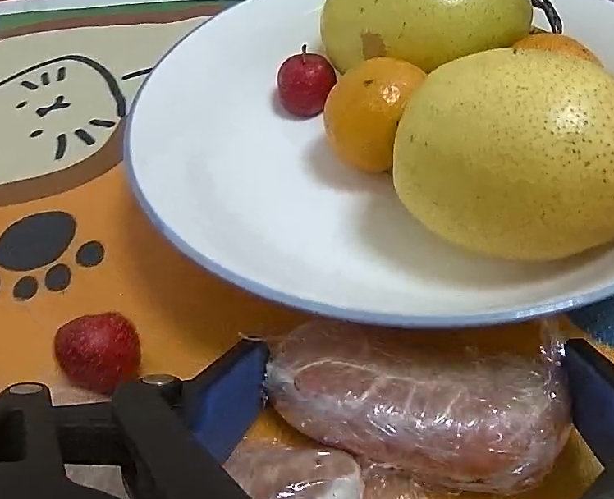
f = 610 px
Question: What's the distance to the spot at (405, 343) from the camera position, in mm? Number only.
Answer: 145

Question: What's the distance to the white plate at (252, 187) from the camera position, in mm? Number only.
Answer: 208

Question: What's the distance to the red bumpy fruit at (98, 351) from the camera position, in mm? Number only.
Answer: 160

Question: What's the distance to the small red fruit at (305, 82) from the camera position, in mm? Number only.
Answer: 233

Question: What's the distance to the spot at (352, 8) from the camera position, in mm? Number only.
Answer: 215

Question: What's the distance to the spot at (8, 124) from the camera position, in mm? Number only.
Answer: 289

